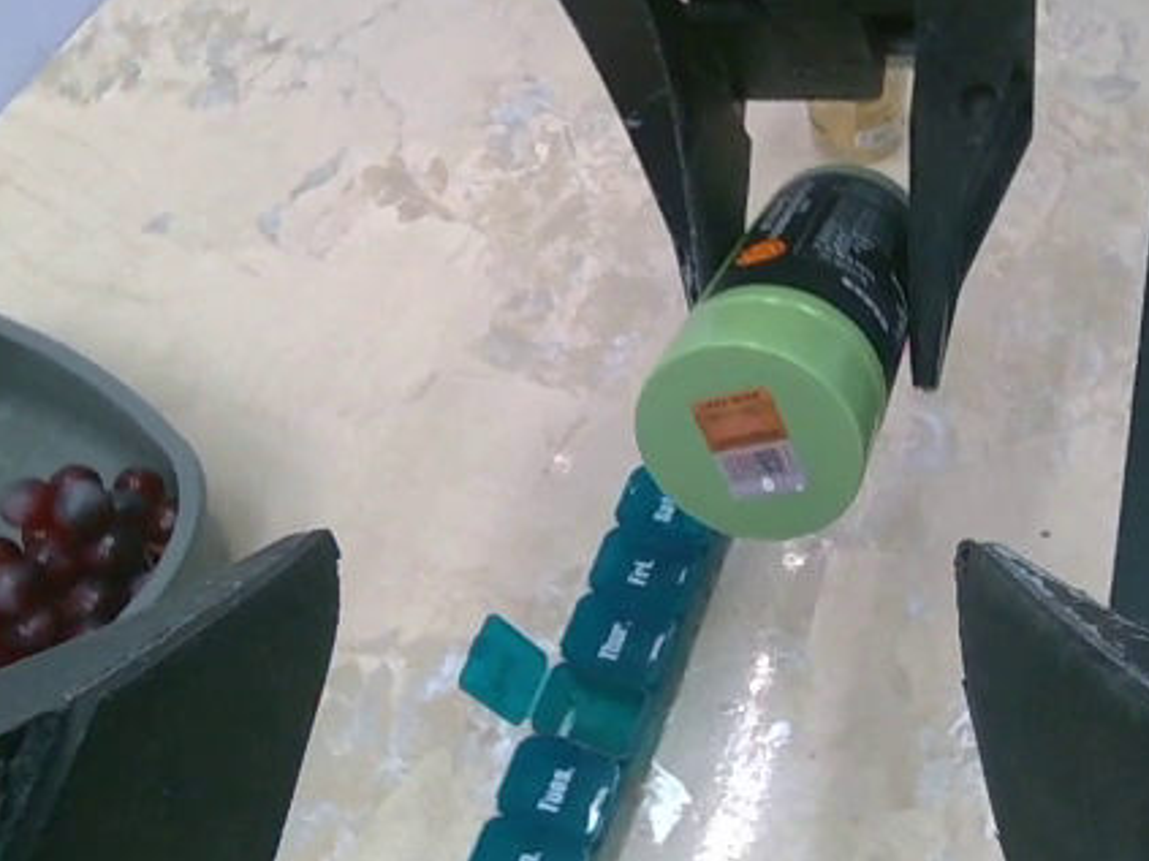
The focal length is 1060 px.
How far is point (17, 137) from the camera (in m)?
0.662
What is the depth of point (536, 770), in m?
0.367
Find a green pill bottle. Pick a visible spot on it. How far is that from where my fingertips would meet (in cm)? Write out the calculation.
Where the fingertips would meet: pixel (643, 569), depth ≈ 14.8 cm
Green pill bottle: pixel (767, 397), depth ≈ 20.9 cm
Forward = object depth − fingertip depth = 20.9 − 14.8 = 6.1 cm
Right of the fingertips ≈ 2.1 cm
Down from the fingertips ≈ -2.4 cm
Distance = √(forward² + right² + down²) = √(6.1² + 2.1² + (-2.4)²) = 6.9 cm
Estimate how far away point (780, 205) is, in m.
0.273
